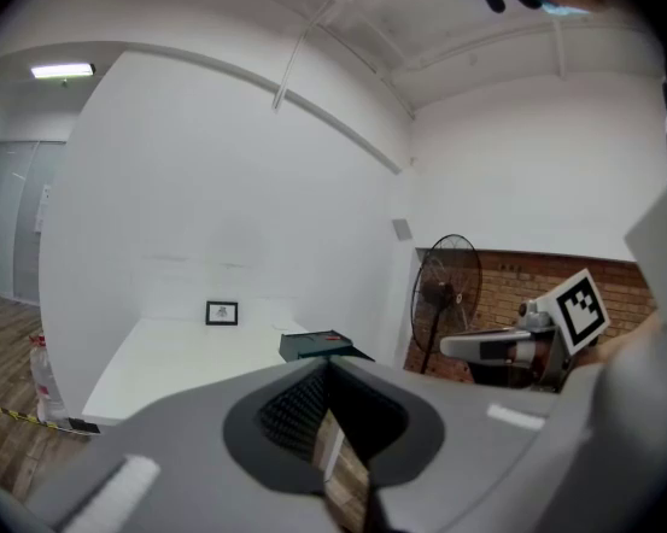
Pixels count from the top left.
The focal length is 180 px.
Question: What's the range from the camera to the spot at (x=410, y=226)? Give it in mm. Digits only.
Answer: 1548

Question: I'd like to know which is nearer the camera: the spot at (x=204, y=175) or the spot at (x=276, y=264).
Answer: spot at (x=204, y=175)

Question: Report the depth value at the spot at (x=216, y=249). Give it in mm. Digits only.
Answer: 738

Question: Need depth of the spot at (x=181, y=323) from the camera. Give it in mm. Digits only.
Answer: 617

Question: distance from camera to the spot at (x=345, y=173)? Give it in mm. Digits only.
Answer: 1210

